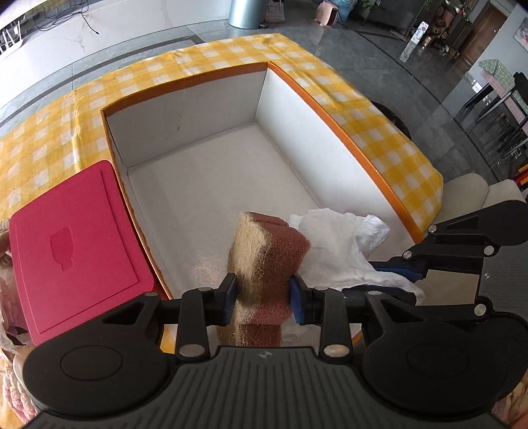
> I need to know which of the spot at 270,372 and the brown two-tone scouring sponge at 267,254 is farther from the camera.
The brown two-tone scouring sponge at 267,254.
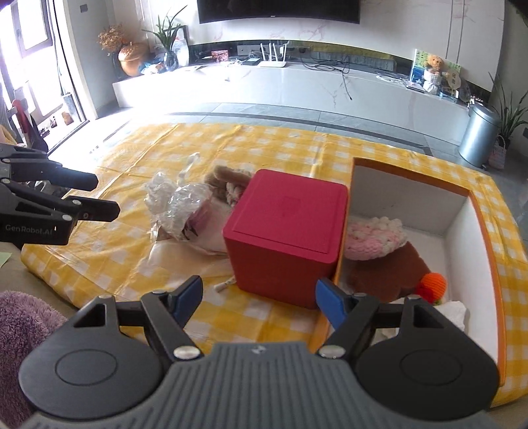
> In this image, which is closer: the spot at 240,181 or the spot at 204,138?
The spot at 240,181.
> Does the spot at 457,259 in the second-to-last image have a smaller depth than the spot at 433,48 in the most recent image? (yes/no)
Yes.
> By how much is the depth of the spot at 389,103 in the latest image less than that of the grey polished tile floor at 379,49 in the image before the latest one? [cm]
27.3 cm.
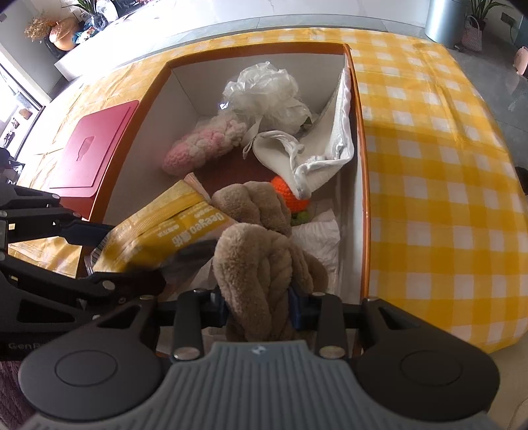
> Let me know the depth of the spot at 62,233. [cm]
12.3 cm.
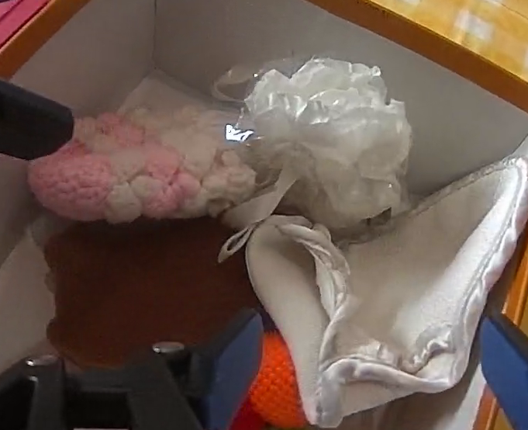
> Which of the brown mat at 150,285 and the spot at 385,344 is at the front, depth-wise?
The spot at 385,344.
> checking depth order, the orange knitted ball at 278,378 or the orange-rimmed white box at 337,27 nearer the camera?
The orange knitted ball.
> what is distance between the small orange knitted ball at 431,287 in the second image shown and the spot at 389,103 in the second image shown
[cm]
154.8 cm.
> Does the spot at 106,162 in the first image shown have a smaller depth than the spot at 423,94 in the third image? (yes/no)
Yes.
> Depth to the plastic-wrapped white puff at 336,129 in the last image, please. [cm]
21.9 cm.
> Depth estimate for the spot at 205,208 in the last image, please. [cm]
25.0 cm.
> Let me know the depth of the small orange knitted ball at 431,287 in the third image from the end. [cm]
25.1 cm.
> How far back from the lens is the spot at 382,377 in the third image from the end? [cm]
4.2 cm.
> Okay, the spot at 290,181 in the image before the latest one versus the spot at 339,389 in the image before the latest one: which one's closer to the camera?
The spot at 339,389 in the image before the latest one.
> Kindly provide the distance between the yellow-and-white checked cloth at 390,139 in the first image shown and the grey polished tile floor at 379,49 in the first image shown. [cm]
196.4 cm.
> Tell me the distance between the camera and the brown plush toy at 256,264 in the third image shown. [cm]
10.8 cm.
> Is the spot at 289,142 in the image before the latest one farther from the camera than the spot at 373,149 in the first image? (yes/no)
No.
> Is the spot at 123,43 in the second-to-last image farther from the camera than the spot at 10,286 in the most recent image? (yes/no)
Yes.
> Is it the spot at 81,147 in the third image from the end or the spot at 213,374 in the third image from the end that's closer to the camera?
The spot at 213,374 in the third image from the end.
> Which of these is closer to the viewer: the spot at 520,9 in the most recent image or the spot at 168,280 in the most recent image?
The spot at 168,280 in the most recent image.
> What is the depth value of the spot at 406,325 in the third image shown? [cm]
6.6 cm.
